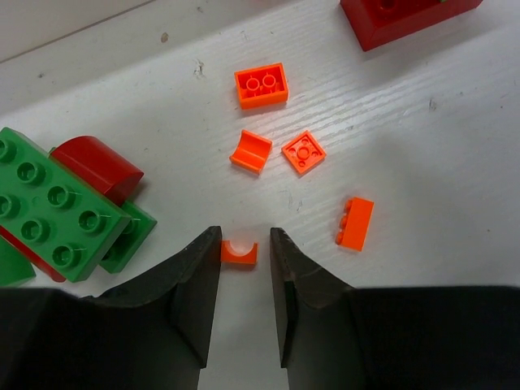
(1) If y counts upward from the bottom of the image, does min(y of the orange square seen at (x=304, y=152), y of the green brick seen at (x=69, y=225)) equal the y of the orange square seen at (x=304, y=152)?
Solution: No.
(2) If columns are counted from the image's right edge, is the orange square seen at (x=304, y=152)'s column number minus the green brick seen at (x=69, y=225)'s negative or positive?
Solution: Negative.
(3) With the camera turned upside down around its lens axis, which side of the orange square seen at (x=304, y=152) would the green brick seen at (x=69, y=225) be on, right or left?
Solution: Right.
